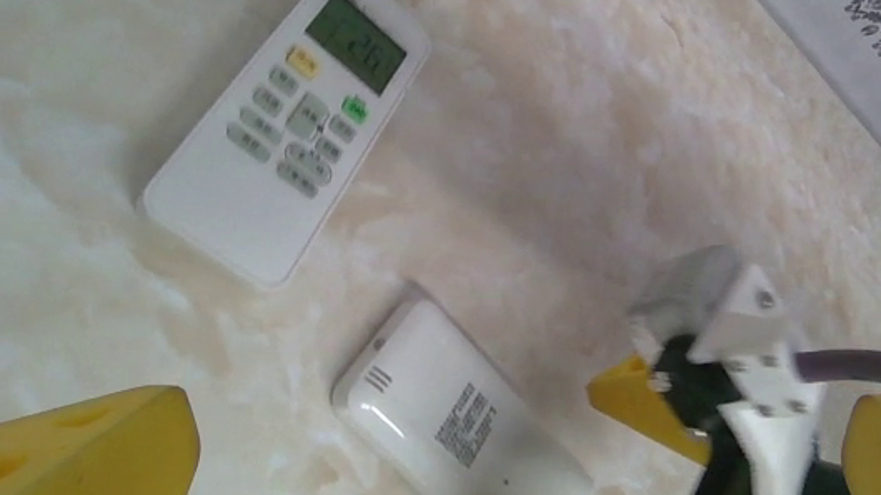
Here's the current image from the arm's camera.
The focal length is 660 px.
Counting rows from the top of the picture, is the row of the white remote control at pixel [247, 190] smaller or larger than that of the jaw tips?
Smaller

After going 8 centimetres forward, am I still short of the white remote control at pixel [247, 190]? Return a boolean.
True

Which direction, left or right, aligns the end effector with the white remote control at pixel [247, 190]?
Left

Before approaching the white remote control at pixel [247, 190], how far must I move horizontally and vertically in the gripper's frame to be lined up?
Left: 9.2 centimetres, down: 2.7 centimetres

